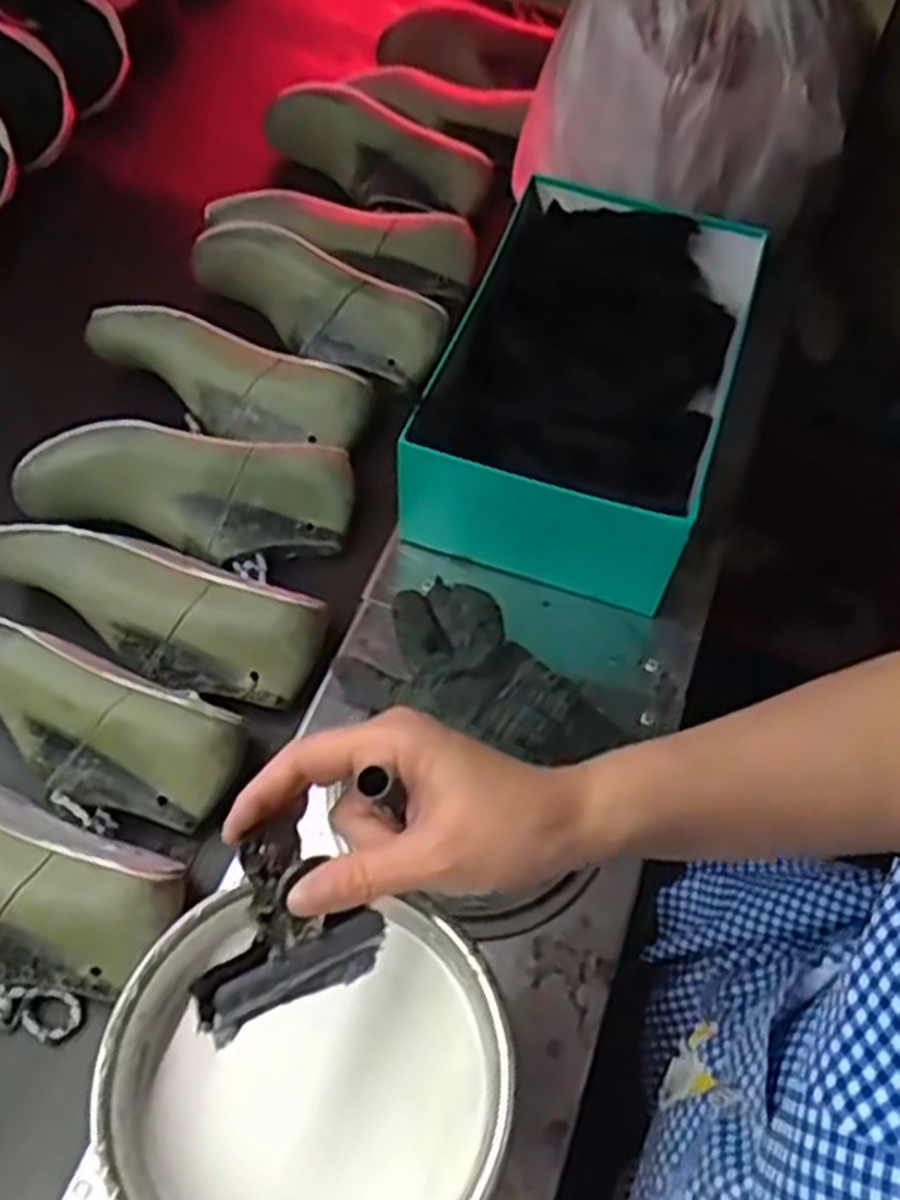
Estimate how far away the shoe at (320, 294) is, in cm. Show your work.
Edges: (194, 244), (435, 361)
True size across the line of sight: about 22.6 cm
Size in pixels = sqrt((435 - 194)^2 + (361 - 244)^2) = 268 px
Focal length: about 940 px
Depth = focal length * true size / size in pixels = 940 * 22.6 / 268 = 79.3 cm
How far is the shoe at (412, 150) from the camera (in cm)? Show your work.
Edges: (271, 103), (480, 206)
True size across the line of sight: about 21.7 cm
Size in pixels = sqrt((480 - 271)^2 + (206 - 103)^2) = 233 px
Depth = focal length * true size / size in pixels = 940 * 21.7 / 233 = 87.5 cm
